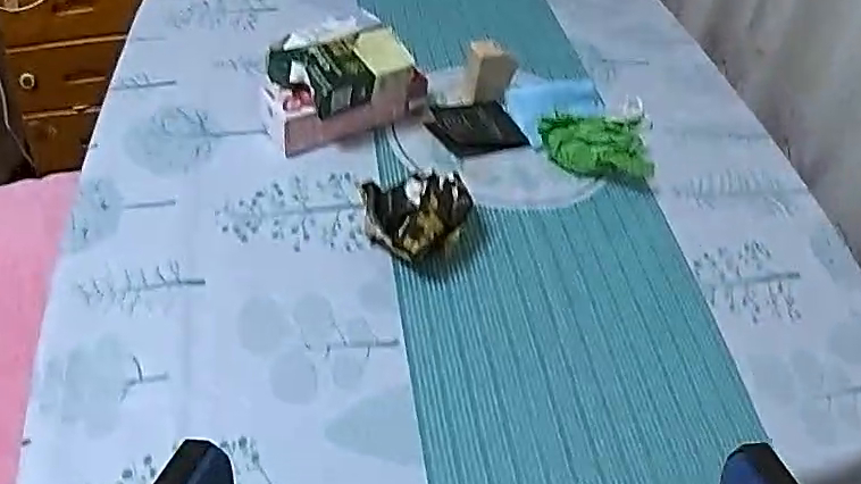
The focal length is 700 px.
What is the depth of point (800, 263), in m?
0.67
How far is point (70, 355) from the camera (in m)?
0.48
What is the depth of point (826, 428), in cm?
52.8
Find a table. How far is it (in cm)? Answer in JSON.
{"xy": [560, 403], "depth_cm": 51.6}
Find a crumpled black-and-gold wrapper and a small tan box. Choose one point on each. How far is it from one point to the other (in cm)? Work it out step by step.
Crumpled black-and-gold wrapper: pixel (418, 213), depth ≈ 58.0 cm
Small tan box: pixel (488, 71), depth ≈ 72.0 cm
Offset in the image plane ≈ 17.4 cm
Depth offset = 72.0 − 58.0 = 14.0 cm
Total distance = √(offset in the image plane² + depth offset²) = √(17.4² + 14.0²) = 22.3 cm
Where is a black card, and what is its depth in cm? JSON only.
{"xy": [475, 127], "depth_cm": 71.6}
